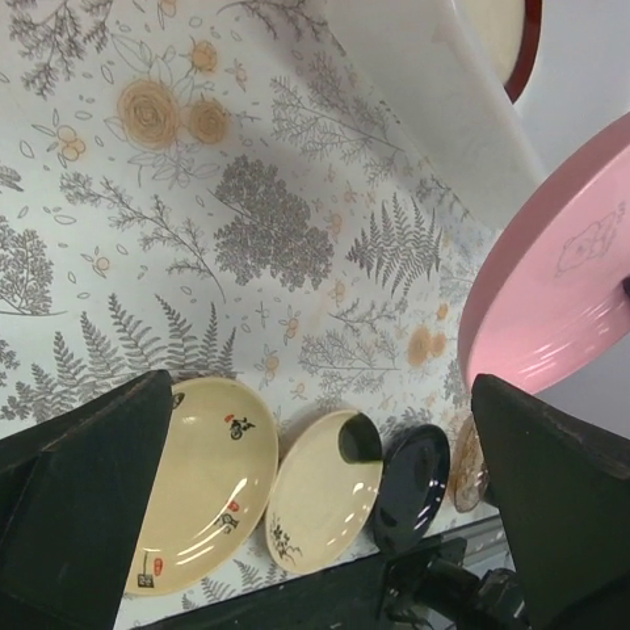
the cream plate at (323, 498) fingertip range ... 14 in.
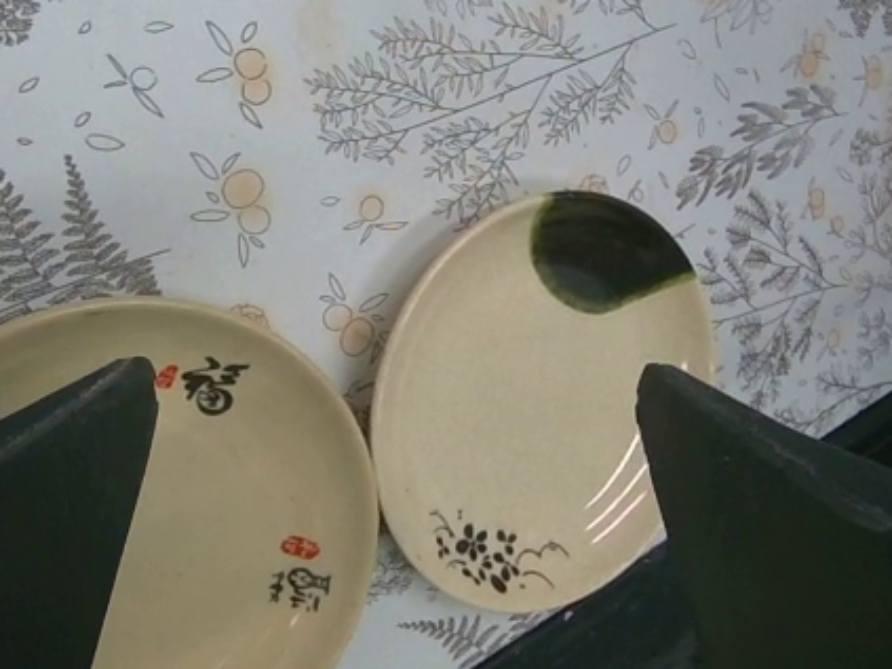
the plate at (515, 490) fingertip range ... 7 in.
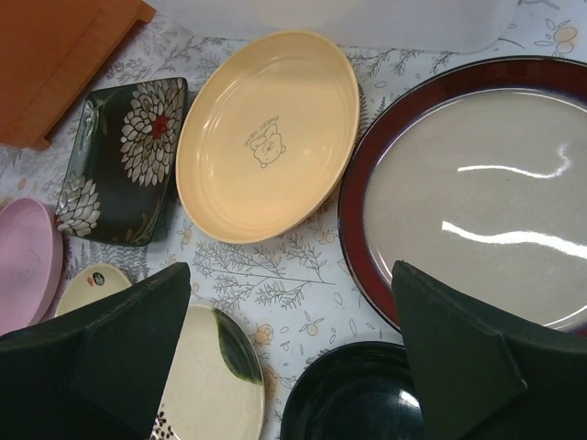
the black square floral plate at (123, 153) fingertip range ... 15 in.
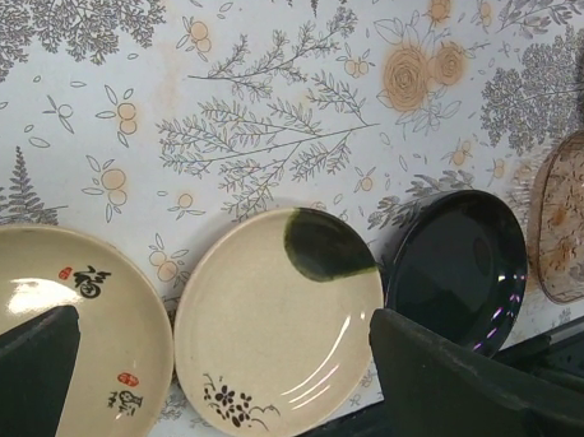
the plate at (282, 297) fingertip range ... 7 in.
